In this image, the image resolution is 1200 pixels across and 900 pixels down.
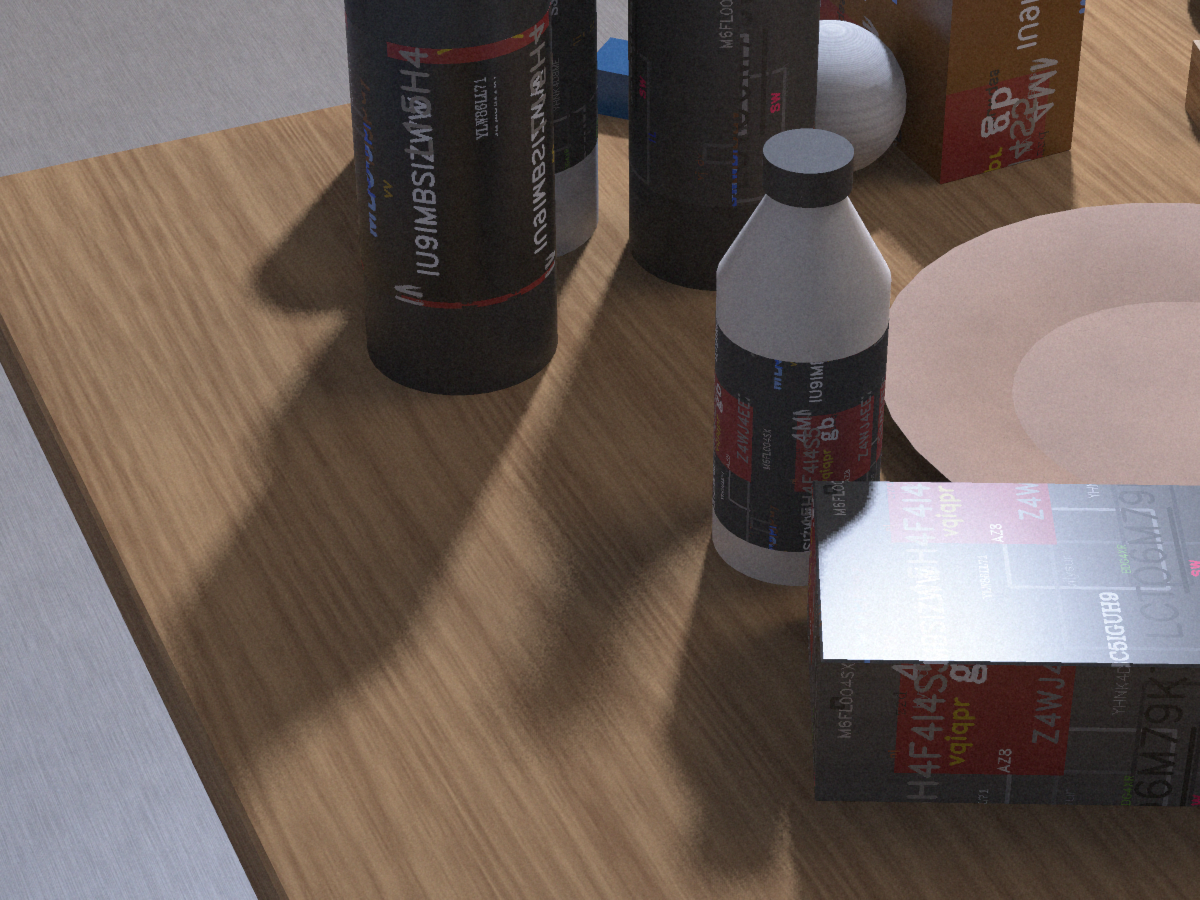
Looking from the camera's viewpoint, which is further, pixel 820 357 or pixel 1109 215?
pixel 1109 215

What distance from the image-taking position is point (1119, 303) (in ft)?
3.792

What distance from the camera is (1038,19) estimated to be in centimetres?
121.7

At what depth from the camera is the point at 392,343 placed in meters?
1.112

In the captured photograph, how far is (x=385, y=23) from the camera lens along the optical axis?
1.028 meters

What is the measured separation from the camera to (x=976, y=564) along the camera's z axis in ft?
3.046

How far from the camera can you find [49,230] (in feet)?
3.996

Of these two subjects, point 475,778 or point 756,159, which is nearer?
point 475,778

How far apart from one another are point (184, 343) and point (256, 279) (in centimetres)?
5.3

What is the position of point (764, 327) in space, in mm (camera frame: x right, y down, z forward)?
(55, -41, 957)

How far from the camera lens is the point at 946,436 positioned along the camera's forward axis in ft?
3.488

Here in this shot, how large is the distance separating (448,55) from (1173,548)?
311 millimetres

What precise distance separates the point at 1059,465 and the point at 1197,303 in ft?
0.429

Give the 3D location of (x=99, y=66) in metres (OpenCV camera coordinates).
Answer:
(-0.533, -0.408, 3.062)

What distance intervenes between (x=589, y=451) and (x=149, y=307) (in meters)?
0.206

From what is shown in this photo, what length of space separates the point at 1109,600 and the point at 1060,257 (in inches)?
11.27

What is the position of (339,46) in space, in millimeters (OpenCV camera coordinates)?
(-280, -434, 3094)

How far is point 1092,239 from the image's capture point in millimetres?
1177

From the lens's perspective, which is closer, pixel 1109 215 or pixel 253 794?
pixel 253 794

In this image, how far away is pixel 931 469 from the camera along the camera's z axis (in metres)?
1.072

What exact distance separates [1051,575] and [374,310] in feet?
1.032
